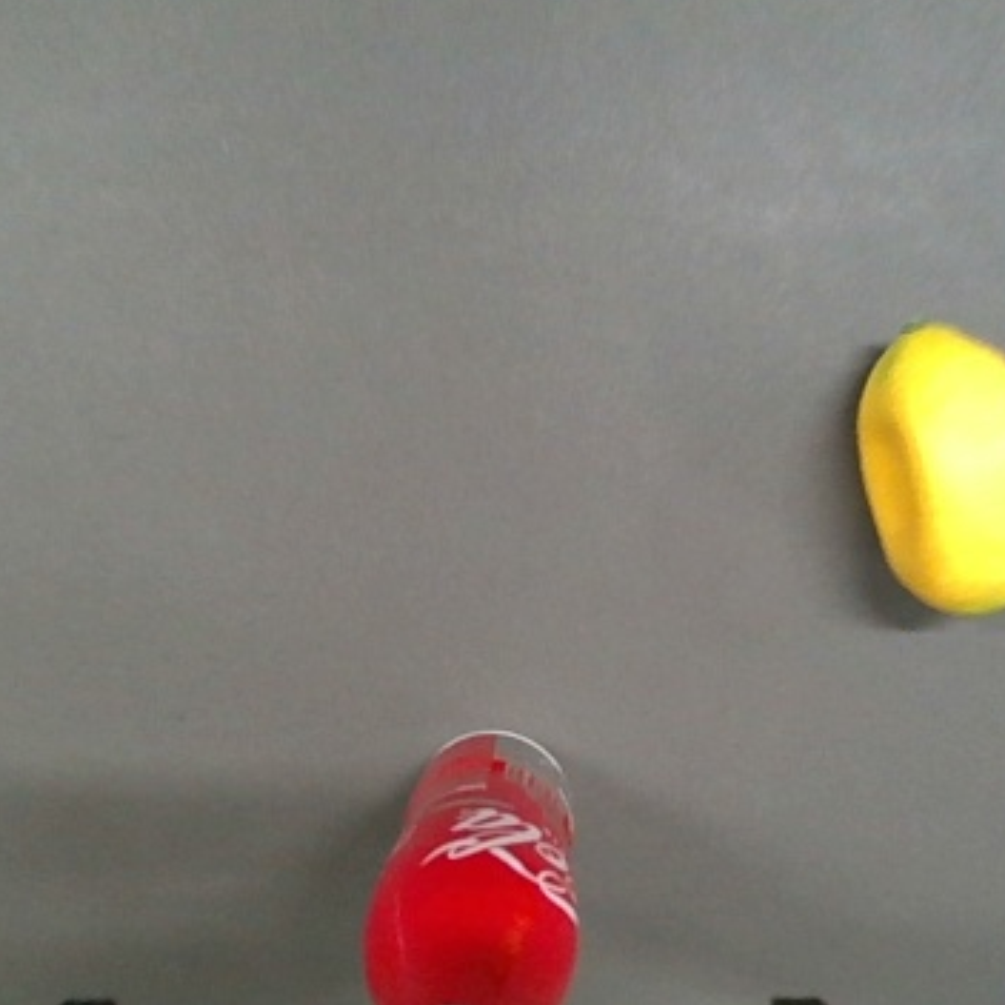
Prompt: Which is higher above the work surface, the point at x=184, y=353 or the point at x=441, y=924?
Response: It's the point at x=441, y=924.

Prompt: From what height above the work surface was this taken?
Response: The camera is at 35.0 centimetres.

